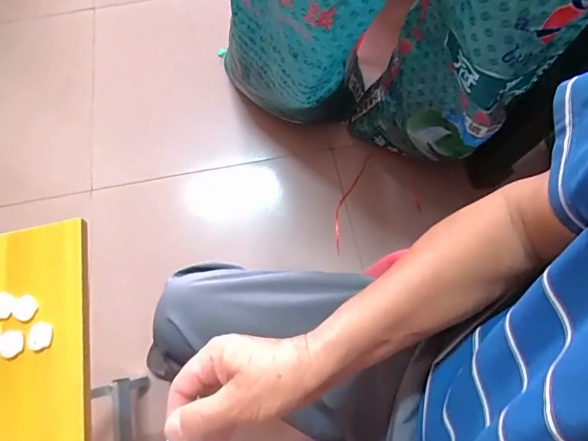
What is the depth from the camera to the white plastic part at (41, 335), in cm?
37.4
